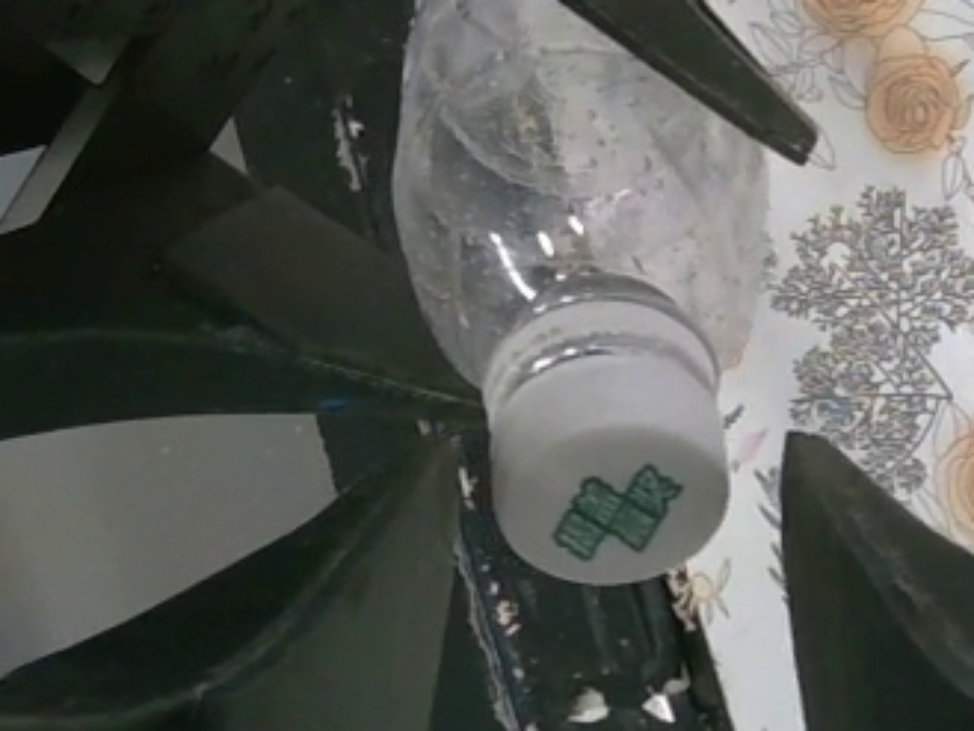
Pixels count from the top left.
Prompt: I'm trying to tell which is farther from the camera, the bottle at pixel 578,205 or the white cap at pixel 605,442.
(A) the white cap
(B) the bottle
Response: (B)

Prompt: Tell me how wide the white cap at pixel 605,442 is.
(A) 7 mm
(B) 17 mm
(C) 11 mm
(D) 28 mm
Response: (D)

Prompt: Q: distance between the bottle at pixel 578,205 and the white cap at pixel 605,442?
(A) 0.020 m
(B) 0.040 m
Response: (B)

